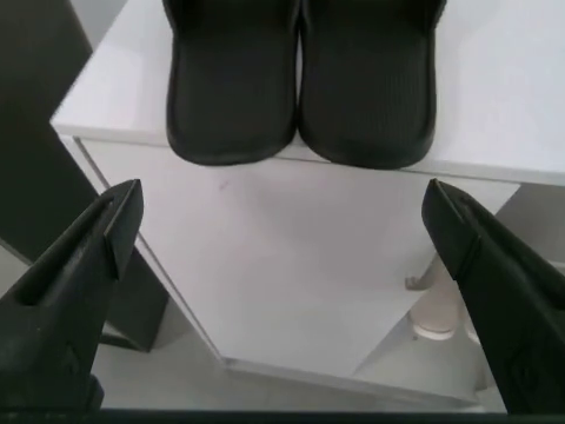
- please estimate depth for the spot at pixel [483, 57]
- 261 mm
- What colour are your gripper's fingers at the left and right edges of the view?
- Black
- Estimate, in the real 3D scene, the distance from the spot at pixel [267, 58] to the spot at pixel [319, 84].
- 41 mm
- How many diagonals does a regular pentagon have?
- Five
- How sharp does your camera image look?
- Somewhat soft and blurry
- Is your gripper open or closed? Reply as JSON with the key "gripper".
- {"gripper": "open"}
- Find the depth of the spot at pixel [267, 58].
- 245 mm
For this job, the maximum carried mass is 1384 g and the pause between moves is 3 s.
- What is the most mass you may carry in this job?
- You may carry at most 1384 g.
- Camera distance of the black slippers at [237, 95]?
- 235 mm
